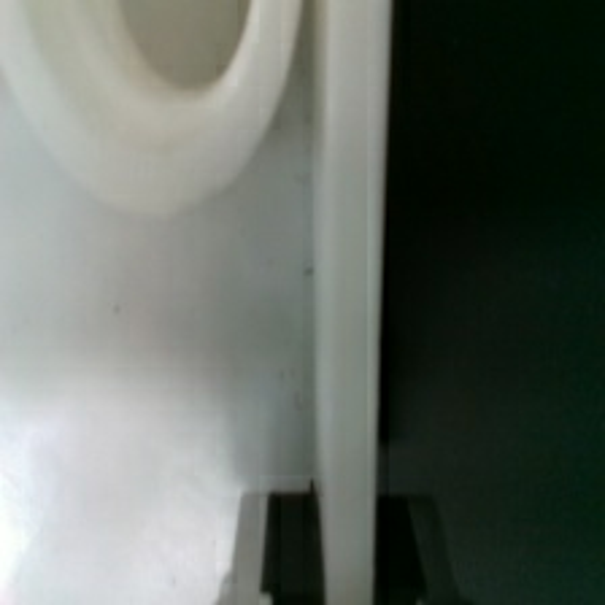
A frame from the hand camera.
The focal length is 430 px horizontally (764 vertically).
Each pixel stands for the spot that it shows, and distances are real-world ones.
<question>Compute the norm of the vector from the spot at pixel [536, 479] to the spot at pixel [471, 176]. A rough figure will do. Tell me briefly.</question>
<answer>About 5 centimetres.</answer>
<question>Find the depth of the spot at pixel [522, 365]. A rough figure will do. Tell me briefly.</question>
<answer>10 centimetres or so.</answer>
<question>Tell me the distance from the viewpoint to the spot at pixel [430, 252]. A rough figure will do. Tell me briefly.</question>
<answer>Somewhere near 9 centimetres.</answer>
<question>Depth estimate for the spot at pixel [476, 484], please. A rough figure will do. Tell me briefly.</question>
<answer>Maybe 10 centimetres.</answer>
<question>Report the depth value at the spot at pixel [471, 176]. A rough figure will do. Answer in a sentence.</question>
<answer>The camera is 9 centimetres from the spot at pixel [471, 176].</answer>
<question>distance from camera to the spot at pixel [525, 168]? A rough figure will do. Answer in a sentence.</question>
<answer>The spot at pixel [525, 168] sits about 9 centimetres away.</answer>
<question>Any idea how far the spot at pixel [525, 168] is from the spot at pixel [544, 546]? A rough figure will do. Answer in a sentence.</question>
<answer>It's about 6 centimetres.</answer>
